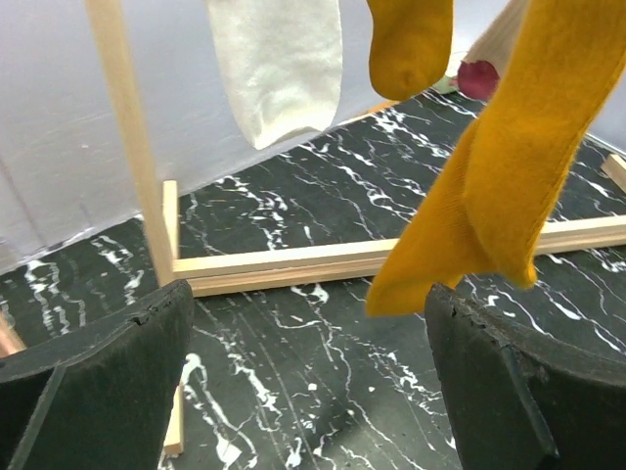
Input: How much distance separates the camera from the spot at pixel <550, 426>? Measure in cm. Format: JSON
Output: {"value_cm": 7.1}
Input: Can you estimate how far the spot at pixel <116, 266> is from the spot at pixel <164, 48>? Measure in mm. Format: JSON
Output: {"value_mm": 206}
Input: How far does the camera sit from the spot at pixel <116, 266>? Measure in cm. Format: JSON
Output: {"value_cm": 40.0}
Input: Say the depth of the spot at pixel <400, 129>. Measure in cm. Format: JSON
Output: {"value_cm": 61.4}
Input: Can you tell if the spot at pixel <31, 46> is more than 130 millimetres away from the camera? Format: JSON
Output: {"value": true}
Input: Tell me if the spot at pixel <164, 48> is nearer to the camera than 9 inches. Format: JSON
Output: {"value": false}
